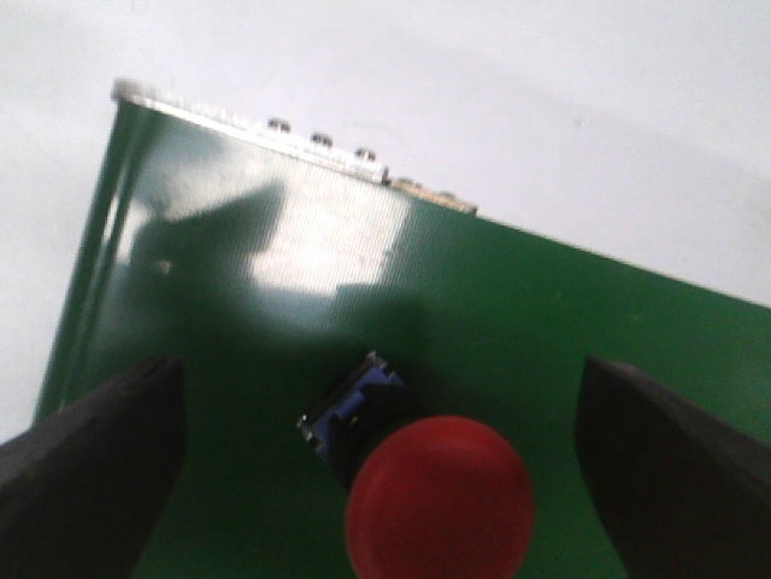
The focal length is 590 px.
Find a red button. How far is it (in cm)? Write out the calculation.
Position in the image: (442, 507)
Edges: (349, 497), (533, 497)
Apparent span = 533 − 349 = 184 px
Real span ≈ 3.3 cm
Distance from the camera = focal length × real span ÷ apparent span = 590 × 3.3 ÷ 184 = 10.6 cm
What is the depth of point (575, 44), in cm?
27.8
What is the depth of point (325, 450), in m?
0.168
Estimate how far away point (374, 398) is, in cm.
16.5
